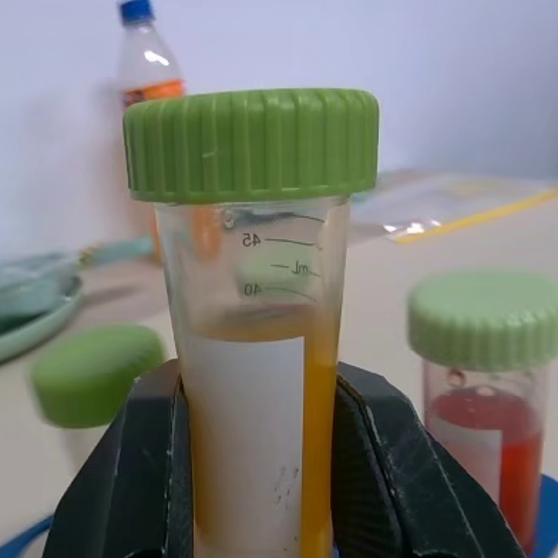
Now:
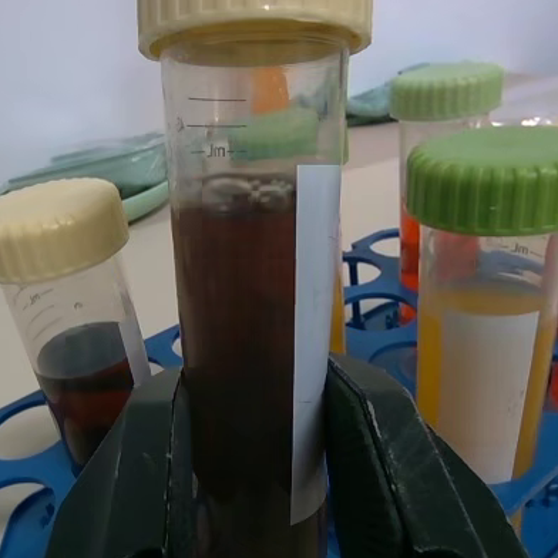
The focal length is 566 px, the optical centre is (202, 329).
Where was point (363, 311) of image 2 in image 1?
hidden
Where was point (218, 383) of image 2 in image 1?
moved
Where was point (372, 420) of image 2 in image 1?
on the gripper
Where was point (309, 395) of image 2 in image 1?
moved
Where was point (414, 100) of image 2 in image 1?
hidden
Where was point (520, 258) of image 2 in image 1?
moved
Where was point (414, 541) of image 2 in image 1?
on the gripper
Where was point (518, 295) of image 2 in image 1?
moved
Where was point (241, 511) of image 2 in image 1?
out of view
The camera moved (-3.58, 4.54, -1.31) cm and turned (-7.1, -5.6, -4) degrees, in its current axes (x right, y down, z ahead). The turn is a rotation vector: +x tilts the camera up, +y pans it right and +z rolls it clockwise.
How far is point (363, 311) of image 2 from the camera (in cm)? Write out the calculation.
In image 1: hidden, so can't triangulate
Estimated depth ≈ 23.0 cm
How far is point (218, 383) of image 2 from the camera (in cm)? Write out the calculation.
In image 1: it moved, so can't triangulate
Estimated depth ≈ 8.5 cm
